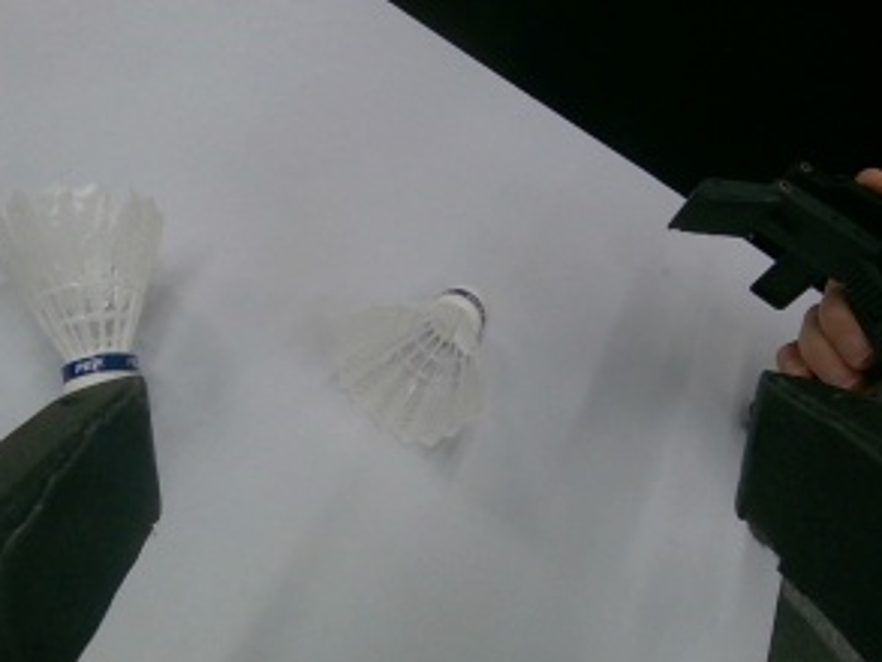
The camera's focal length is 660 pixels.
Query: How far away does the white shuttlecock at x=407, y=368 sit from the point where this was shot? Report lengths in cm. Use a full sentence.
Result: The range from the camera to the white shuttlecock at x=407, y=368 is 29.8 centimetres.
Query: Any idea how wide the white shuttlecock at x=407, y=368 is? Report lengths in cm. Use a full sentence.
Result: The white shuttlecock at x=407, y=368 has a width of 6.7 centimetres.
